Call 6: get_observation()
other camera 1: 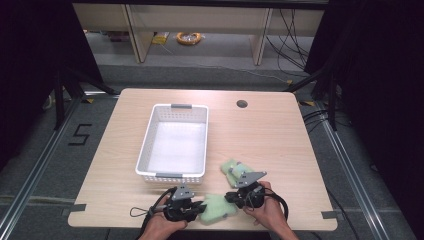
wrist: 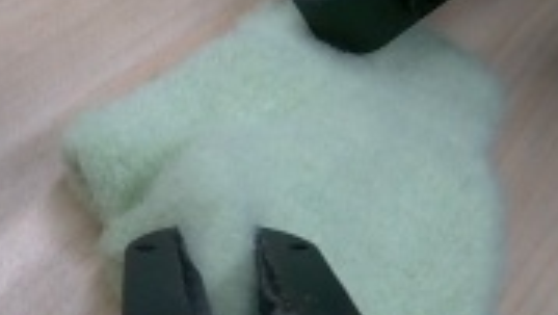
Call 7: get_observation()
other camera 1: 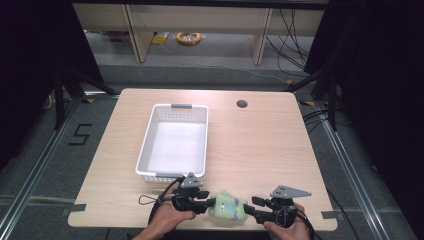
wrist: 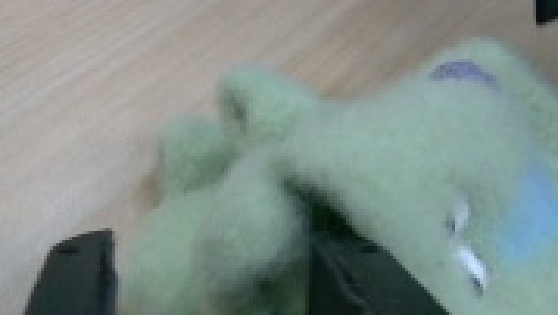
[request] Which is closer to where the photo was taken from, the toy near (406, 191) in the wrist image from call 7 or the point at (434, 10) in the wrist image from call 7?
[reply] That would be the toy near (406, 191) in the wrist image from call 7.
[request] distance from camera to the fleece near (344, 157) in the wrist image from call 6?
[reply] 12.4 centimetres or so.
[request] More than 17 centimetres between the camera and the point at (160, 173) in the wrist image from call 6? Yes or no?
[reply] No.
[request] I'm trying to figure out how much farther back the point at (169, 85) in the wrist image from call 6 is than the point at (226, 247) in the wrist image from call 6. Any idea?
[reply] 3.1 centimetres, approximately.
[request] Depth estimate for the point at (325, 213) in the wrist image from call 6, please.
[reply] The depth is 10.8 centimetres.
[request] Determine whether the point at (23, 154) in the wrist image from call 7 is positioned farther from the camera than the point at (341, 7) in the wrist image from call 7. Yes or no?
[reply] No.
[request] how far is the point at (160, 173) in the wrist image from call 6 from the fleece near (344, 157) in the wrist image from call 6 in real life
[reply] Somewhere around 3.5 centimetres.
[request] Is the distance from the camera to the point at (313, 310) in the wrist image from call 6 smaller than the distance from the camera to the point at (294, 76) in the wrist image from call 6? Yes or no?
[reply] Yes.
